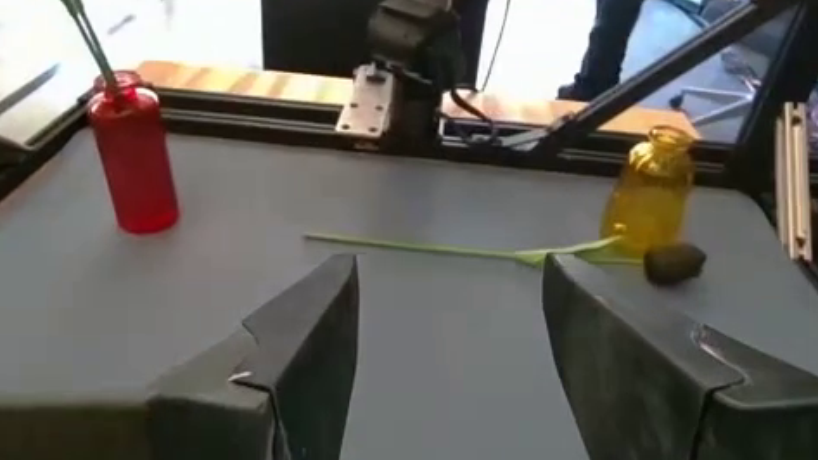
is the yellow vase at <658, 187> on the gripper's right side
A: Yes B: No
A
